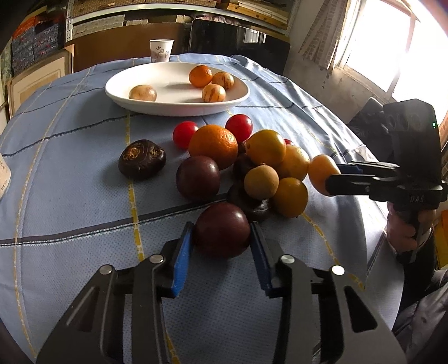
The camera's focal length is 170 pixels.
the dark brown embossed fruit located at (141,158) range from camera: 145 millimetres
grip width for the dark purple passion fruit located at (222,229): 37 millimetres
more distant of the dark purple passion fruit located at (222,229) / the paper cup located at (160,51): the paper cup
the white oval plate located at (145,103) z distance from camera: 174 millimetres
